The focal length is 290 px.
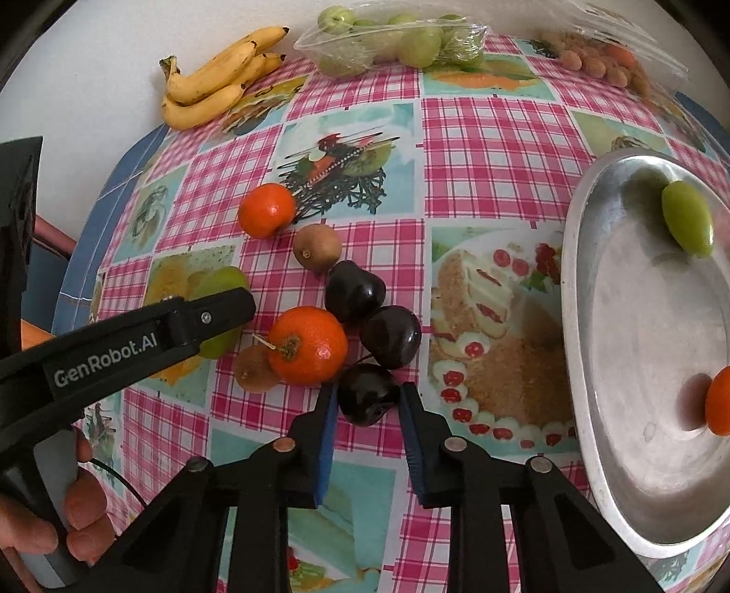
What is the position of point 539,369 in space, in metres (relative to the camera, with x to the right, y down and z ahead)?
(0.081, 0.032, 0.112)

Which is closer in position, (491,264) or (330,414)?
(330,414)

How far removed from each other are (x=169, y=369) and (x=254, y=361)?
10.3cm

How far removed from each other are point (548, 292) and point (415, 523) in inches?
5.09

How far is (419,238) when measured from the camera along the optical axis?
5.91 inches

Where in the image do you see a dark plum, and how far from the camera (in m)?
(367, 394), 0.112 m

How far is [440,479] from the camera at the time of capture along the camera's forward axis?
0.064m

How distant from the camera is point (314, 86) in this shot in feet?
0.800

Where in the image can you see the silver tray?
(586, 351)

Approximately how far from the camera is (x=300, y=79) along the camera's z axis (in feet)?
0.872

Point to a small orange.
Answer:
(726, 401)

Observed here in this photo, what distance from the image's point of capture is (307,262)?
144 millimetres

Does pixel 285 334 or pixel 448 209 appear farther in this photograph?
pixel 448 209

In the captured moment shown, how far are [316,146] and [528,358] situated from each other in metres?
0.202

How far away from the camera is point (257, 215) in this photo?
0.502 ft

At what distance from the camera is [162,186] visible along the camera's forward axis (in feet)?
0.881

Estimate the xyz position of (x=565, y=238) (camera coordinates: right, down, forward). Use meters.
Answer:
(0.083, -0.026, 0.097)

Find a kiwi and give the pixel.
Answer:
(253, 368)

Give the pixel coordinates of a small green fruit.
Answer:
(688, 218)

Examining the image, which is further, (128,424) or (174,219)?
(174,219)

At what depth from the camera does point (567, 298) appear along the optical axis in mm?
89

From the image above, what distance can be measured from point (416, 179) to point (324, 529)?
0.204m
